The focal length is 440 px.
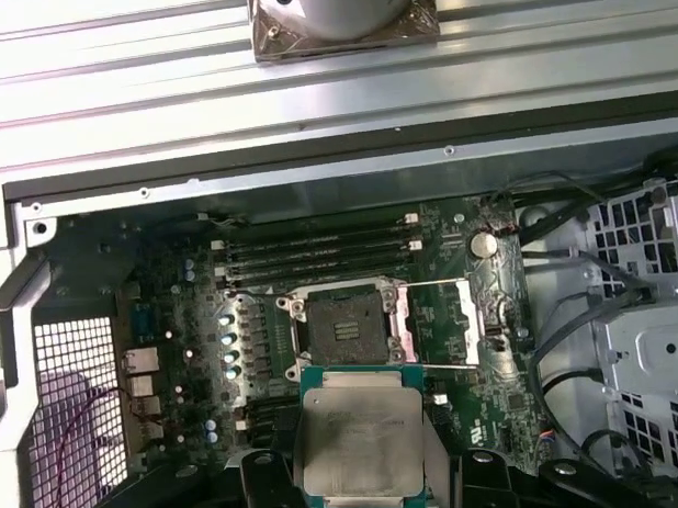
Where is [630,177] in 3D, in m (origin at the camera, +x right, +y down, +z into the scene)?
(0.219, -0.058, 0.325)

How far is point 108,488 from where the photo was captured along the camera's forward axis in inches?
10.64

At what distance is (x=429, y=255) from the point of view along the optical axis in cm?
33.9

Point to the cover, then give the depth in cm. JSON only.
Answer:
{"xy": [445, 319], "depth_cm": 33.6}

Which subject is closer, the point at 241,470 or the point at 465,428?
the point at 241,470

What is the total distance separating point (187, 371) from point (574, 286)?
315 mm

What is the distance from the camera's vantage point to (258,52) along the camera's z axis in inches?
14.51

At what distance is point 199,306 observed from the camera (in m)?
0.339

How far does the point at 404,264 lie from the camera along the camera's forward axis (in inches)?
13.35

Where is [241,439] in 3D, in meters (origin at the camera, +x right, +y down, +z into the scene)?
(-0.071, 0.136, 0.315)

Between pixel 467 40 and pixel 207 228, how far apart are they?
10.66 inches

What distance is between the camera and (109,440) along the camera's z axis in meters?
0.280

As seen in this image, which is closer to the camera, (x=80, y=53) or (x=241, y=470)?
(x=241, y=470)

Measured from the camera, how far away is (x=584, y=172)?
1.054 feet

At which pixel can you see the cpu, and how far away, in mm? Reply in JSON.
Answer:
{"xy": [360, 435], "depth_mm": 154}

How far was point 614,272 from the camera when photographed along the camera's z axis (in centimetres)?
31.9

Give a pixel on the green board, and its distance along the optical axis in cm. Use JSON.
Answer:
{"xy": [176, 353], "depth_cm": 33.6}

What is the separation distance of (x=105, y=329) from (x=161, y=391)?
64 mm

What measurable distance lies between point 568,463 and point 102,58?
1.418 ft

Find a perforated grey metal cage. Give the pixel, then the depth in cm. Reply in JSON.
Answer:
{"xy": [647, 266], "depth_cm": 28.9}

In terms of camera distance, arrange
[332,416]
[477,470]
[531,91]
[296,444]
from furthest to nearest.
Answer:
[531,91], [332,416], [296,444], [477,470]
